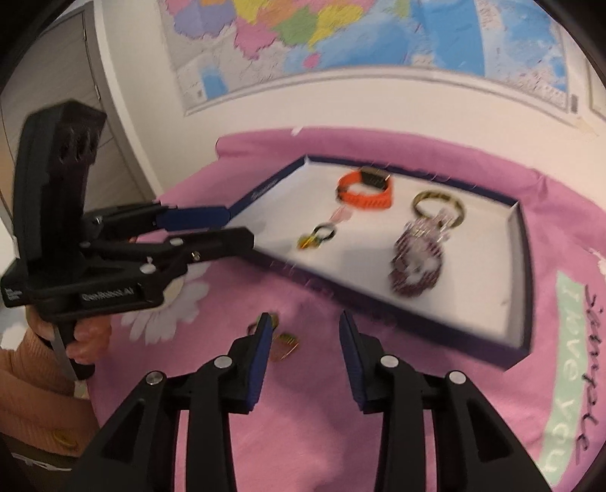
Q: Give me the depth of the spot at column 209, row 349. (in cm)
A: Approximately 16.6 cm.
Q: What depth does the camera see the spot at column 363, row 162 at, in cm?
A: Approximately 27.4 cm.
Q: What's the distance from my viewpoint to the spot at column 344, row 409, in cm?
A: Approximately 11.9 cm.
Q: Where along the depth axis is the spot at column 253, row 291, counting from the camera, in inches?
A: Approximately 7.8 in.
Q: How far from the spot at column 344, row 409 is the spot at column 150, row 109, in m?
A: Approximately 1.163 m.
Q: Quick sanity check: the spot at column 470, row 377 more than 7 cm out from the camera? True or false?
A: True.
